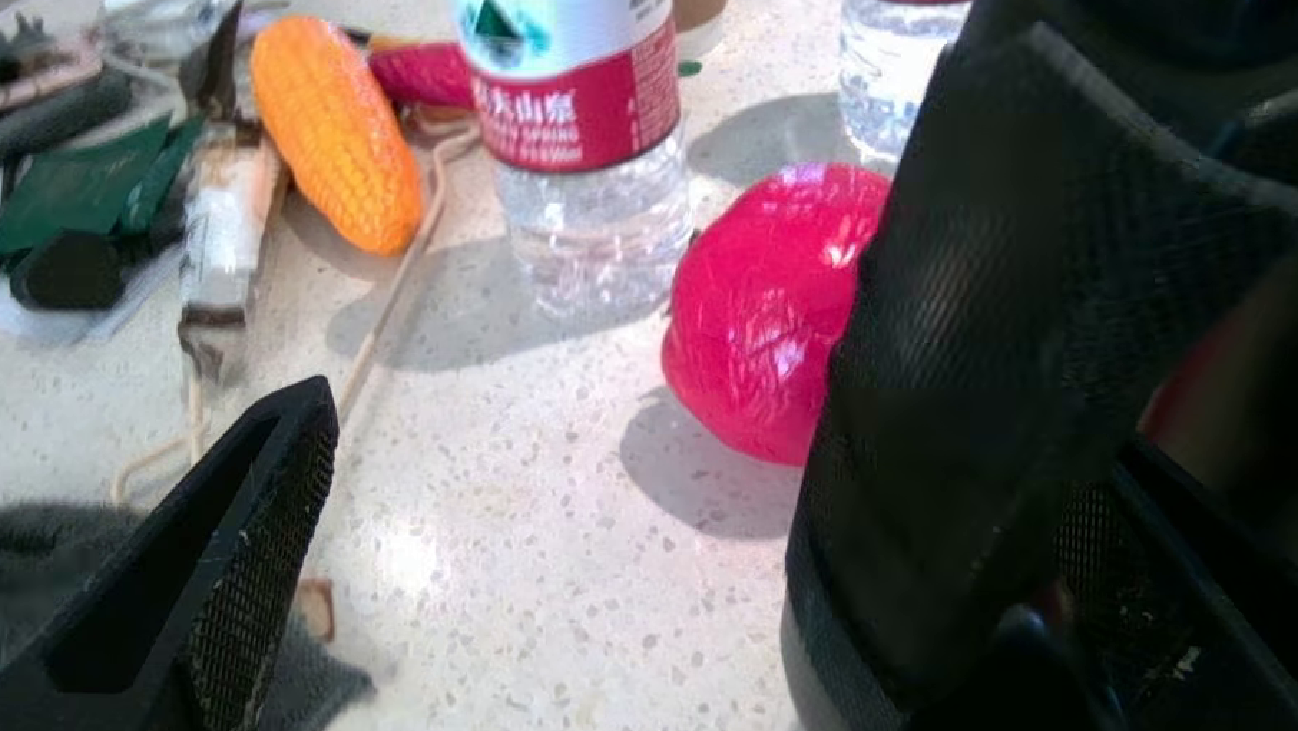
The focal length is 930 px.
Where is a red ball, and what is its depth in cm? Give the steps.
Pixel: (767, 311)
Edge pixels: (718, 438), (803, 163)
Apparent size = √((803 − 718)² + (438 − 163)²) = 288 px
Real size ≈ 7.5 cm
Distance from the camera = focal length × real size ÷ apparent size = 930 × 7.5 ÷ 288 = 24.2 cm
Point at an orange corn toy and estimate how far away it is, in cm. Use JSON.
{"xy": [335, 131], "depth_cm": 35.2}
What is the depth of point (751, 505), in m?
0.262
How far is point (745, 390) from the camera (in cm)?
23.0
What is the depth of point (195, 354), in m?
0.311
